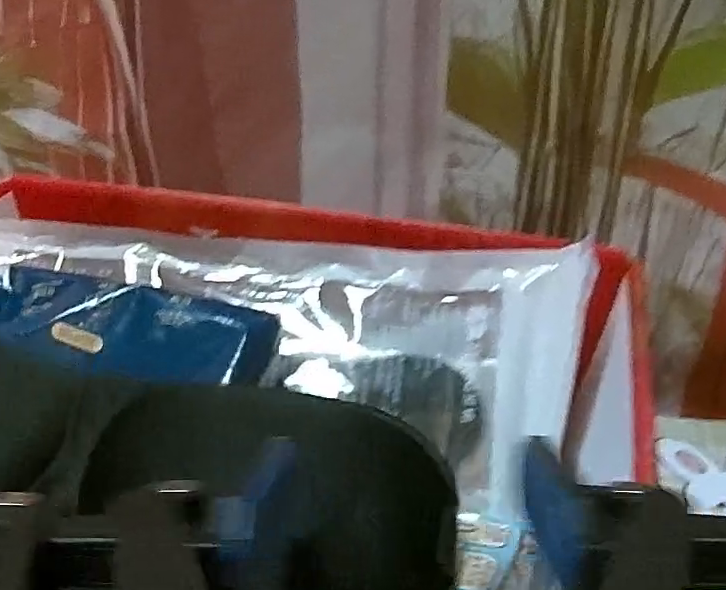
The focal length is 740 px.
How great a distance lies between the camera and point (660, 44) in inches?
15.07

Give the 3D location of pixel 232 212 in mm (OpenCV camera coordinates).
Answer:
(-57, -36, 322)

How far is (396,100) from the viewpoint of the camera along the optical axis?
1.494 ft

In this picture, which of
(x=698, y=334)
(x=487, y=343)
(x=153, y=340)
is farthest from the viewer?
(x=698, y=334)

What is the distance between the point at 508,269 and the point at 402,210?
21.3 centimetres

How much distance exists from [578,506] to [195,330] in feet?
0.591

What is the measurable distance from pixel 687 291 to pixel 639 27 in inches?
6.68

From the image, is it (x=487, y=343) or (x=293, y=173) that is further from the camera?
(x=293, y=173)

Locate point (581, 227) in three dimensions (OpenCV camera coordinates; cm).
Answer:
(14.0, -4.3, 46.2)

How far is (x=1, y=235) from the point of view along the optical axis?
311mm

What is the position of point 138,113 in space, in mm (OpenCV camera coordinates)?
(-159, -126, 497)

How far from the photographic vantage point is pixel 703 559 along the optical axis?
0.078m

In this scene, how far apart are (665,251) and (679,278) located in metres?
0.020

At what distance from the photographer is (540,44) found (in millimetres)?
410

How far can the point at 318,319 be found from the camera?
293 mm

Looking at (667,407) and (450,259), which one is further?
(667,407)

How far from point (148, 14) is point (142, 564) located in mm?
452

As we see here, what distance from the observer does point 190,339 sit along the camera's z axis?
247 mm

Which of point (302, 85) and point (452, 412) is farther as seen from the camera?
point (302, 85)

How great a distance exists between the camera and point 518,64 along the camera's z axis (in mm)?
421

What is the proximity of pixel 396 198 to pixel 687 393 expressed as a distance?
242 mm

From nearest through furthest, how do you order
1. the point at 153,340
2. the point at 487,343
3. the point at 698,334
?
the point at 153,340, the point at 487,343, the point at 698,334

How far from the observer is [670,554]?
7.5cm
